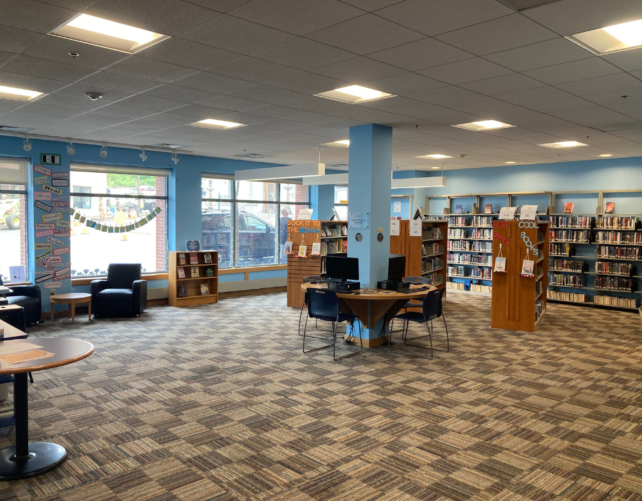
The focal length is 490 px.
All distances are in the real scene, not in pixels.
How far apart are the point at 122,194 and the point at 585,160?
10598 mm

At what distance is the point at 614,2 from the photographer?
315 centimetres

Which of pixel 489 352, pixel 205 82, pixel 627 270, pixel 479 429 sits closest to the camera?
pixel 479 429

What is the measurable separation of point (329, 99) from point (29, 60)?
122 inches

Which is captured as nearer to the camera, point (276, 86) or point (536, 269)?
point (276, 86)

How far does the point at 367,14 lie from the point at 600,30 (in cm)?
198

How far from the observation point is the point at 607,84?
5.05m

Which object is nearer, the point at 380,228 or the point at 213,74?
the point at 213,74

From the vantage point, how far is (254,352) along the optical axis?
6.81 m

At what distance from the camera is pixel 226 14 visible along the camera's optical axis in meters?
3.43

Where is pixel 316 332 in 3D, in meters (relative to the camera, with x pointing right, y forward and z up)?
(-0.08, 8.09, -1.36)

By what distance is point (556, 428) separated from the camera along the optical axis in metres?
4.43

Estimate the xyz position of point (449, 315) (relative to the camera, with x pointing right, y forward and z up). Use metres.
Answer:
(2.60, 9.88, -1.31)

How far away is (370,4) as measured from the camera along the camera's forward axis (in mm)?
3229

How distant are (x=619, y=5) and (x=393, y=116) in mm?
3740

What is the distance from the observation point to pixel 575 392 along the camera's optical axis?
536cm

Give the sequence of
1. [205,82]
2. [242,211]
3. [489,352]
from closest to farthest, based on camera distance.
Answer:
1. [205,82]
2. [489,352]
3. [242,211]

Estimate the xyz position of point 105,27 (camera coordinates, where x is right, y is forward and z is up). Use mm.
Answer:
(-1733, 3943, 1799)

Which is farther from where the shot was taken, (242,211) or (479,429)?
(242,211)

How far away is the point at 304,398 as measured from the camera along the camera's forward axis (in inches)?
200

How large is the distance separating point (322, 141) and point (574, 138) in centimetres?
443

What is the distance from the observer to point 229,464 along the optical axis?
3.68 metres

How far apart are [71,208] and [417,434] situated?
8.35 metres
